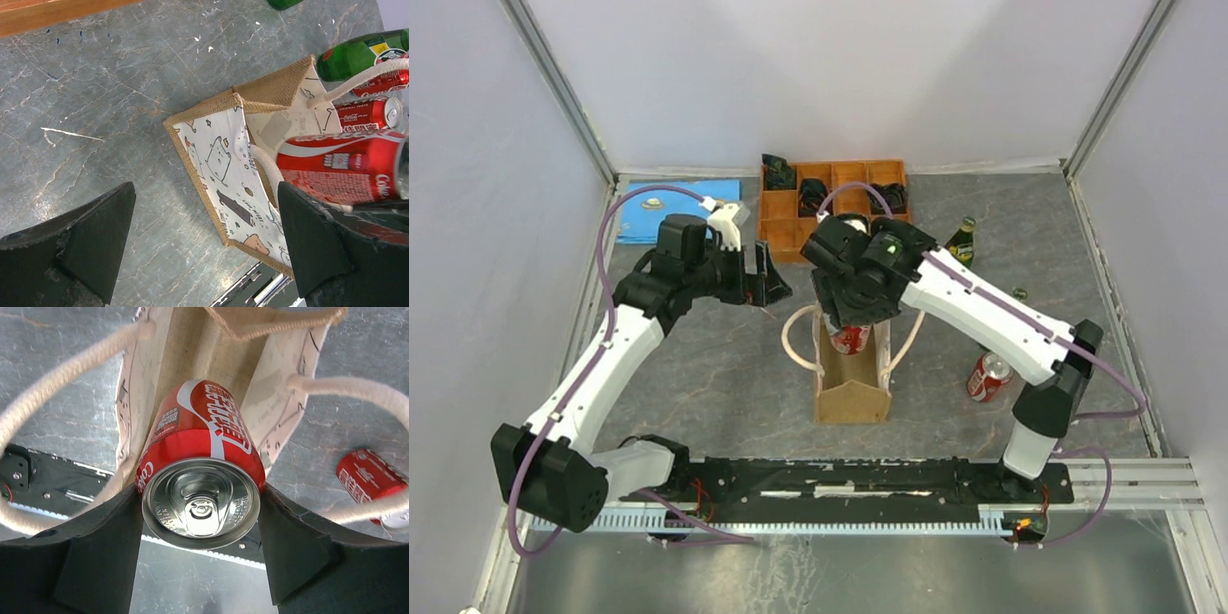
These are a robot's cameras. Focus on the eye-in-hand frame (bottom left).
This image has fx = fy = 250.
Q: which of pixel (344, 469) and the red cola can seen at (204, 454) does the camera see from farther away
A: Pixel (344, 469)
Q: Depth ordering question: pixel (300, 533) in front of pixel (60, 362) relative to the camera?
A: Yes
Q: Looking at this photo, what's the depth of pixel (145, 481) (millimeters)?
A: About 110 mm
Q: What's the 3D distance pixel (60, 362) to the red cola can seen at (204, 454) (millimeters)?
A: About 308 mm
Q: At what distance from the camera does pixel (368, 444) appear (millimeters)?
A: About 366 mm
